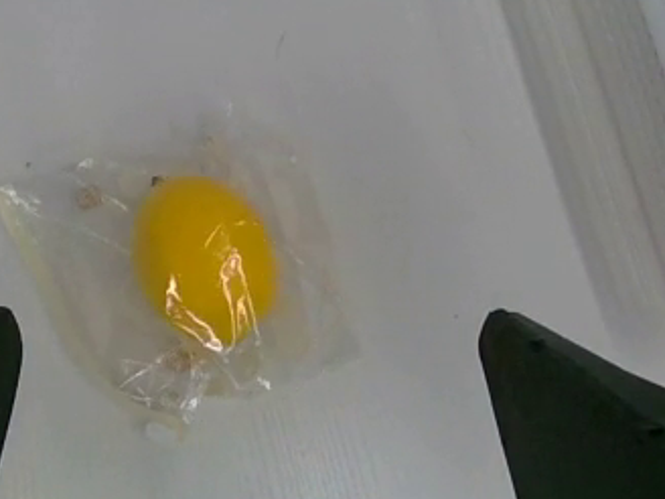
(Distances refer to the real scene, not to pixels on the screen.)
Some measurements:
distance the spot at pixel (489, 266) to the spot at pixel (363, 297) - 3.0 in.
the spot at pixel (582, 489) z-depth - 4.3 in.
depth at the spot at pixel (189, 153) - 17.0 in.
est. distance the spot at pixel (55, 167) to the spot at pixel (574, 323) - 11.9 in.
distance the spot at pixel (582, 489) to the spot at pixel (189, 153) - 13.8 in.
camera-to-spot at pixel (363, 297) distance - 17.2 in.
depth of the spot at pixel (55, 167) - 16.2 in.
